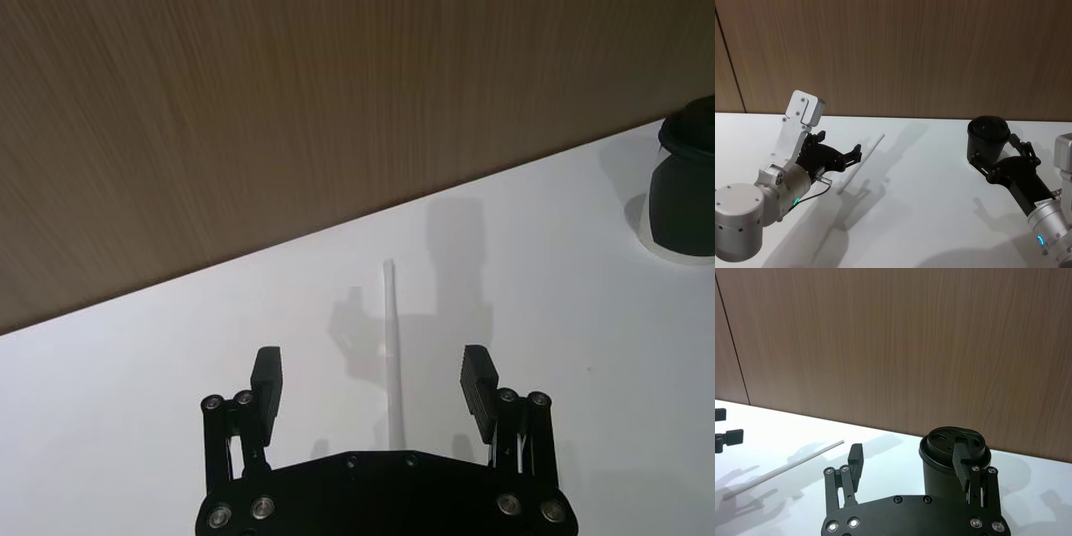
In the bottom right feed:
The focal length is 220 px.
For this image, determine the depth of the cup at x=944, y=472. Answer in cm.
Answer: Roughly 25.0 cm
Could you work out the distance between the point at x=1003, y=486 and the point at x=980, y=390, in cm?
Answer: Roughly 17.0 cm
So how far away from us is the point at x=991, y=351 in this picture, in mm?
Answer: Roughly 382 mm
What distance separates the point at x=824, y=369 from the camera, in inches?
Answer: Roughly 19.9 in
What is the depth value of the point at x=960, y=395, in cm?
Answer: Roughly 42.9 cm
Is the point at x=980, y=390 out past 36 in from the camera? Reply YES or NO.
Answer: NO
